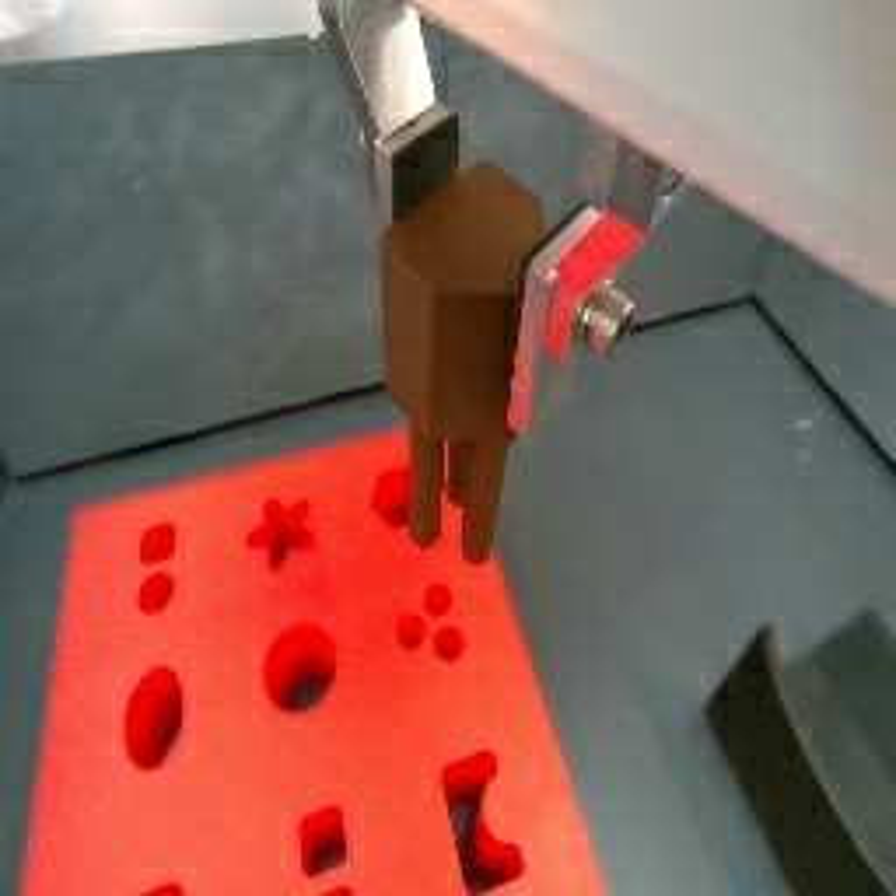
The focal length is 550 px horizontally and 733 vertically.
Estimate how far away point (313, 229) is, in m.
0.419
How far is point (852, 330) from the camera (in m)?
0.496
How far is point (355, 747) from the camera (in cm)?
25.3
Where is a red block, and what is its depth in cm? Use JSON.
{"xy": [264, 687], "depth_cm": 26.6}
